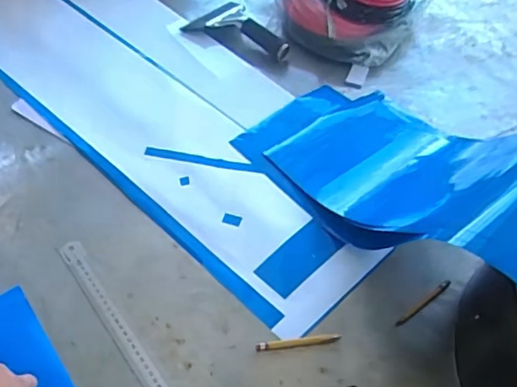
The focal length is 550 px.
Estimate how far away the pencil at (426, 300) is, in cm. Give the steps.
Edges: (397, 326), (450, 281)
Real size across the line of sight ≈ 8.4 cm
Apparent size = √((450 − 397)² + (326 − 281)²) = 70 px
Distance from the camera = focal length × real size ÷ apparent size = 550 × 8.4 ÷ 70 = 66.0 cm
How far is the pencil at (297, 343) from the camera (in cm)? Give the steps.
Edges: (255, 348), (341, 337)
Real size across the line of sight ≈ 9.9 cm
Apparent size = √((341 − 255)² + (348 − 337)²) = 87 px
Distance from the camera = focal length × real size ÷ apparent size = 550 × 9.9 ÷ 87 = 62.6 cm
